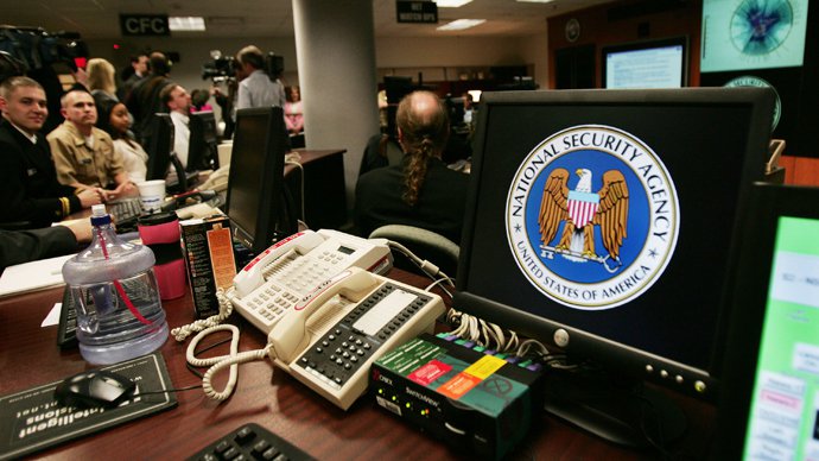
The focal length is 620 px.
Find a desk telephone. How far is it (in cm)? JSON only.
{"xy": [323, 313], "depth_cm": 81.6}
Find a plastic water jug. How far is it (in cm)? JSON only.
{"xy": [114, 296], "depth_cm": 99.3}
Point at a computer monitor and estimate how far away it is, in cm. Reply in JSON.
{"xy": [613, 231], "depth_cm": 65.0}
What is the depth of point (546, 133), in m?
0.709
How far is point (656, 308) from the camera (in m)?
0.617
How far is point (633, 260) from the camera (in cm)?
63.6
